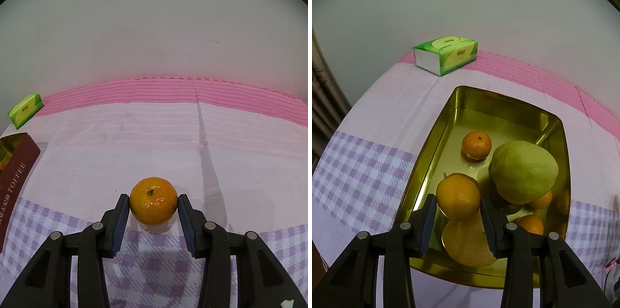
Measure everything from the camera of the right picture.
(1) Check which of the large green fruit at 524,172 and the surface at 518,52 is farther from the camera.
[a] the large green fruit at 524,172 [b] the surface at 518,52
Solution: b
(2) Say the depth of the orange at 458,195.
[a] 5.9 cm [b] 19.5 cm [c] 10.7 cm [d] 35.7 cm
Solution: c
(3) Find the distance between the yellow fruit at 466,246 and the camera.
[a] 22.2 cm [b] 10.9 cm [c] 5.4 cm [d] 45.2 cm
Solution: b
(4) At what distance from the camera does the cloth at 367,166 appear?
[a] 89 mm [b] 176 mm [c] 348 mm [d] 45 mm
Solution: b
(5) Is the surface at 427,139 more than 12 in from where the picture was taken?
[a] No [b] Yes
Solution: a
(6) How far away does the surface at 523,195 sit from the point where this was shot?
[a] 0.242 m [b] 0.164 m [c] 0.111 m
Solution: c
